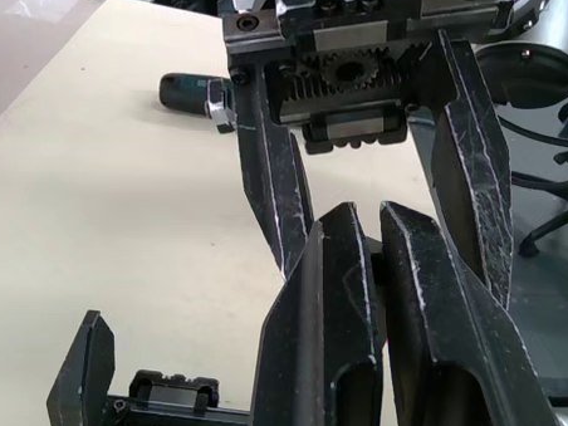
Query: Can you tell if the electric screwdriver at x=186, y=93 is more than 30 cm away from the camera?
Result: Yes.
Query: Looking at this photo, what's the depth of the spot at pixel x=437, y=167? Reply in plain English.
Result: 12.0 cm or so.
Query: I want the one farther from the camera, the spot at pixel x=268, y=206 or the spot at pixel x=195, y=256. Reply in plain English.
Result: The spot at pixel x=195, y=256 is further away.
